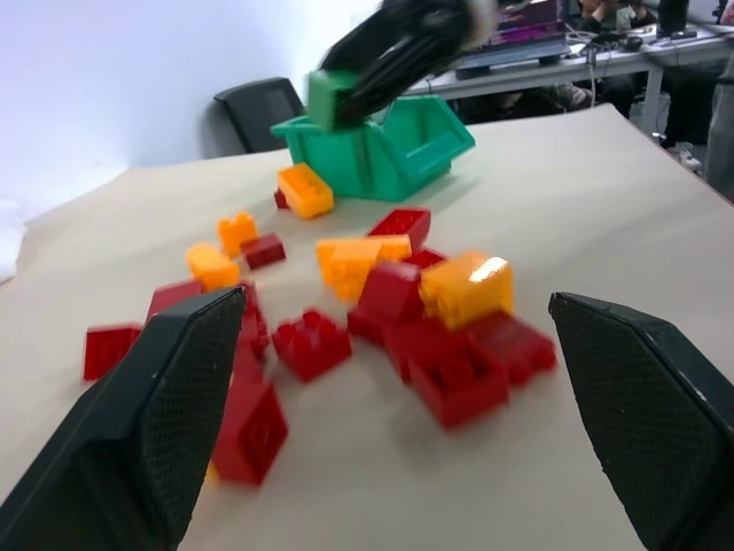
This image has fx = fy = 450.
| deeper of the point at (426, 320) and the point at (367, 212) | the point at (367, 212) |
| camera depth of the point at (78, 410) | 6.1 cm |
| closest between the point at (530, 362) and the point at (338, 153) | the point at (530, 362) |
